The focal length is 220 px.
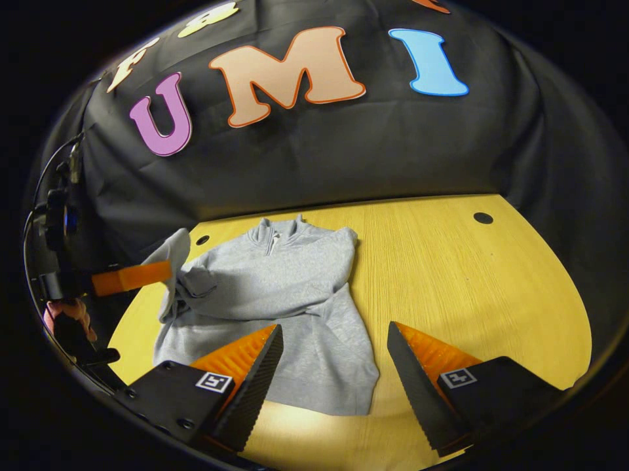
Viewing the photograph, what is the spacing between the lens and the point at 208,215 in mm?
682

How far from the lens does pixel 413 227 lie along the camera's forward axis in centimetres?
44.0

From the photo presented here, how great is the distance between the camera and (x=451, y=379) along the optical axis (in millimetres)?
54

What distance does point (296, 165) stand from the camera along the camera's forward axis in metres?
0.541

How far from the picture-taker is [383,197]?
56.1 centimetres

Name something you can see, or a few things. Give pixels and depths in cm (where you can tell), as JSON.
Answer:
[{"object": "sweatshirt", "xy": [287, 288], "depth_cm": 33.3}, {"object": "sleeve", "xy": [176, 252]}, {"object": "table", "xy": [471, 295], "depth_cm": 25.7}]

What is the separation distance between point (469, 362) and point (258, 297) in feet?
1.053

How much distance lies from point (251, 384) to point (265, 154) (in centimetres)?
57.6

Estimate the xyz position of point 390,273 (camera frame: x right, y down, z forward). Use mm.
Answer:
(135, 76, 350)

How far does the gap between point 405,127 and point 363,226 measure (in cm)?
31.2

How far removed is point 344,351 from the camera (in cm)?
24.1

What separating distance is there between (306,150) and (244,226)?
0.311m

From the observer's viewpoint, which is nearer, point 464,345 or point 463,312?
point 464,345

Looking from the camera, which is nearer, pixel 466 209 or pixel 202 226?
pixel 466 209

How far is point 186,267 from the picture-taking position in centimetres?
49.1

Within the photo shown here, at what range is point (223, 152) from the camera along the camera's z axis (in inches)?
21.00

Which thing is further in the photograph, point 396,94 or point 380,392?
point 396,94

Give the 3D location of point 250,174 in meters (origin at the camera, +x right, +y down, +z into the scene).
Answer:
(-0.189, -0.202, 0.572)
